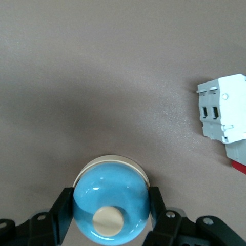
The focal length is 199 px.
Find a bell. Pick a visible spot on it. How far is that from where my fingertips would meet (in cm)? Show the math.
Where the fingertips would meet: pixel (110, 196), depth: about 16.4 cm
Bell: pixel (110, 205), depth: about 12.8 cm
Ahead = object depth - fingertip depth = 12.8 - 16.4 = -3.6 cm
Right of the fingertips: about 0.2 cm
Down from the fingertips: about -0.7 cm
Distance = sqrt(ahead^2 + right^2 + down^2) = sqrt((-3.6)^2 + 0.2^2 + (-0.7)^2) = 3.7 cm
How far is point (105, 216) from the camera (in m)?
0.126
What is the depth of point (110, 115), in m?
0.158
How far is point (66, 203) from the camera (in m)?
0.135
